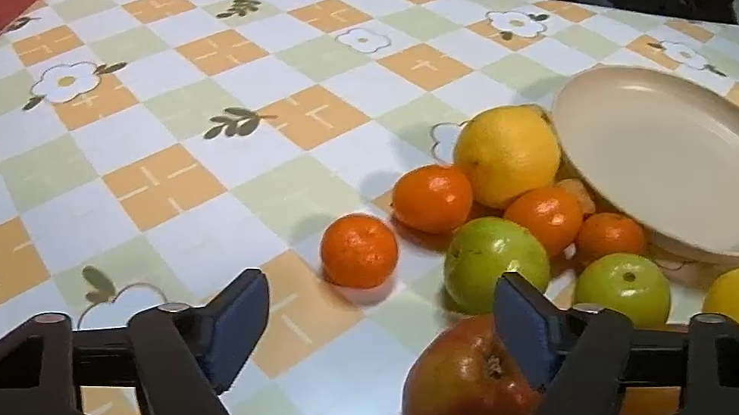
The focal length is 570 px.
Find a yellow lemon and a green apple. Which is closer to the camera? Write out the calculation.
Yellow lemon: pixel (505, 151), depth ~ 28.5 cm
Green apple: pixel (489, 246), depth ~ 23.9 cm
Comparison: 23.9 < 28.5
Closer: green apple
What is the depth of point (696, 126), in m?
0.388
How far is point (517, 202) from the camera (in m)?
0.281
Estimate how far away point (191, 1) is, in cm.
49.0
